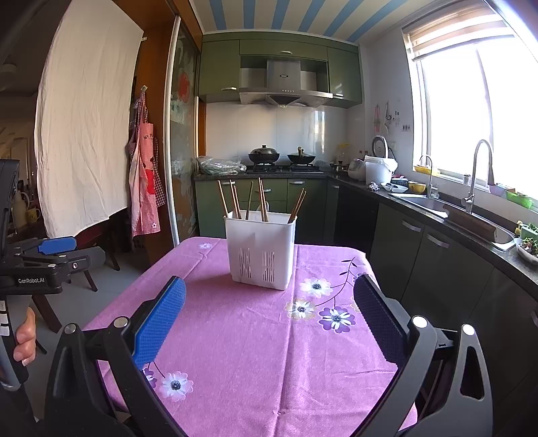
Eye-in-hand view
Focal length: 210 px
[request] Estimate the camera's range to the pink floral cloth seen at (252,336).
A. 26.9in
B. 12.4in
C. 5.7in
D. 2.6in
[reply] B. 12.4in
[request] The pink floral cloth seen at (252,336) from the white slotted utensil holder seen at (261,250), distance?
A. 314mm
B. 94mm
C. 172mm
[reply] C. 172mm
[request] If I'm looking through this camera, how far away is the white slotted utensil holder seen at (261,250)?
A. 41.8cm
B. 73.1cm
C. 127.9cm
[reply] A. 41.8cm
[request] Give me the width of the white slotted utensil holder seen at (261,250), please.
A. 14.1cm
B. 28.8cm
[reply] A. 14.1cm
